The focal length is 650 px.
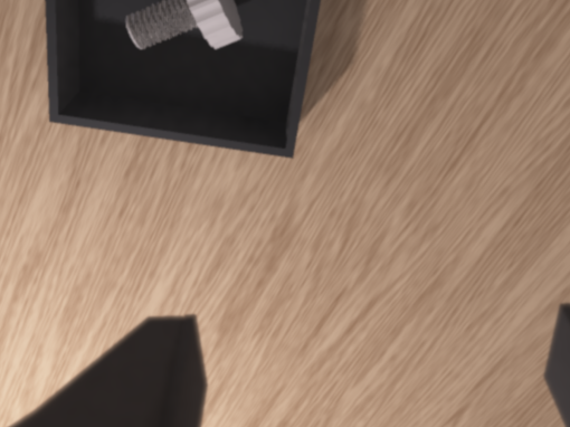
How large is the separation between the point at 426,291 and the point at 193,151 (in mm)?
198

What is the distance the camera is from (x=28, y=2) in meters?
0.382

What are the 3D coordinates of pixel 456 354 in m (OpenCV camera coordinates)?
(0.135, 0.111, 0.507)

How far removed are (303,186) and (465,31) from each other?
0.139 m

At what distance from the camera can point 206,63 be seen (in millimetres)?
394

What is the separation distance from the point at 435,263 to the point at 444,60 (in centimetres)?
14.7

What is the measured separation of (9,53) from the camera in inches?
15.60

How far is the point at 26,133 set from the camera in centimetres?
42.2

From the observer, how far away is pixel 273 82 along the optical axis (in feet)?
1.309

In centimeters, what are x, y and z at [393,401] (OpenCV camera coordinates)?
(9.0, 15.6, 53.3)

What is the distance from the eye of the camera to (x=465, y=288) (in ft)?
1.560

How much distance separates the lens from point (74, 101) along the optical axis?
389 mm

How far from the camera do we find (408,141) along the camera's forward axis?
419 millimetres

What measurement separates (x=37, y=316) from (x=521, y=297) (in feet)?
1.198

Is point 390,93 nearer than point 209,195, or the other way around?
point 390,93
